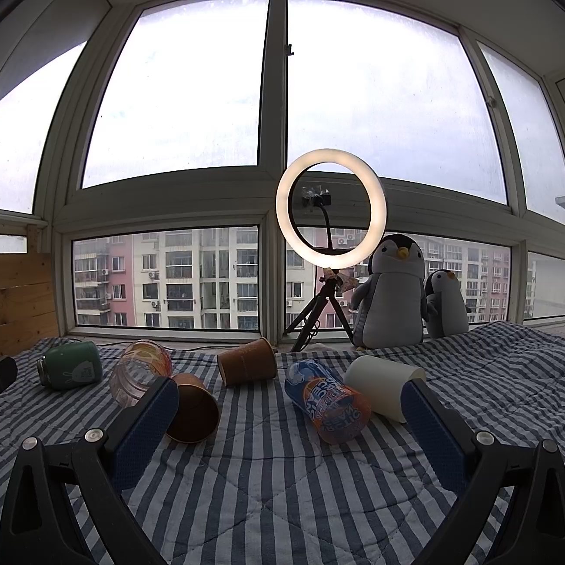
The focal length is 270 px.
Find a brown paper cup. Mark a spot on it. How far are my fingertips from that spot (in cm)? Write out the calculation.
Where the fingertips would meet: at (290, 375), depth ≈ 12.9 cm
Brown paper cup: at (252, 361), depth ≈ 42.4 cm
Forward = object depth - fingertip depth = 42.4 - 12.9 = 29.5 cm
Right of the fingertips ≈ -5.8 cm
Down from the fingertips ≈ 6.1 cm
Straight-line distance = √(forward² + right² + down²) = √(29.5² + (-5.8)² + 6.1²) = 30.7 cm
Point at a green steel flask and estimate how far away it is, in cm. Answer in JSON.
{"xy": [68, 365], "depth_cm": 32.8}
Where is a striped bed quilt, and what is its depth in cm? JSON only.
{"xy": [259, 493], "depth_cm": 19.5}
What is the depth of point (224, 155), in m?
0.644
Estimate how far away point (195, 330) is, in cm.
75.1
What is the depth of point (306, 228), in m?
0.634
